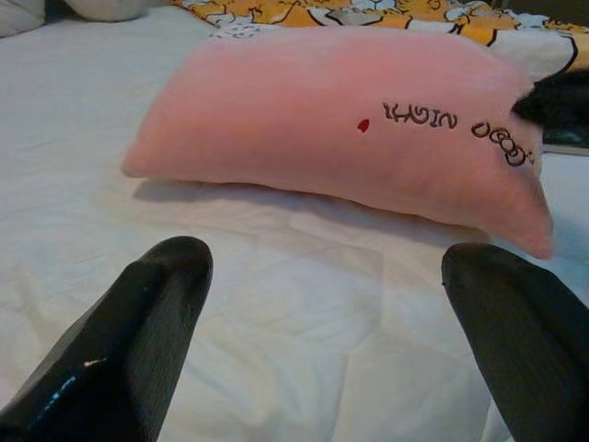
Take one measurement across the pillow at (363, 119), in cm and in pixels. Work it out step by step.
True size ≈ 32.1 cm
Edge pixels: (169, 81), (539, 155)
Size in the image = √((539 − 169)² + (155 − 81)²) = 377 px
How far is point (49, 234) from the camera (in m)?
0.322
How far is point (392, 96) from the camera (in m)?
0.285
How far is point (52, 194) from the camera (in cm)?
36.6
